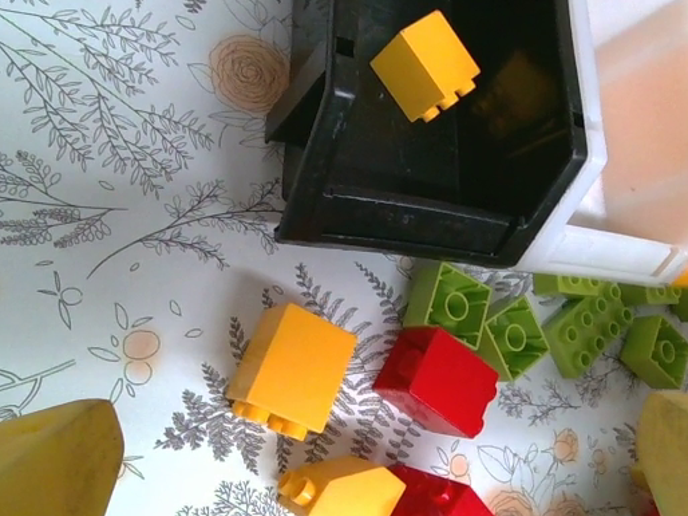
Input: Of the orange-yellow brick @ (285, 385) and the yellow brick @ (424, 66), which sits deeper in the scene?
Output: The yellow brick
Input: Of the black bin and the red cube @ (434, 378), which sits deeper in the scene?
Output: The black bin
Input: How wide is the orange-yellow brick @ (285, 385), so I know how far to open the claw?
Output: 3.9 cm
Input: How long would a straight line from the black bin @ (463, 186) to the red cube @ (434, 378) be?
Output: 10.9 cm
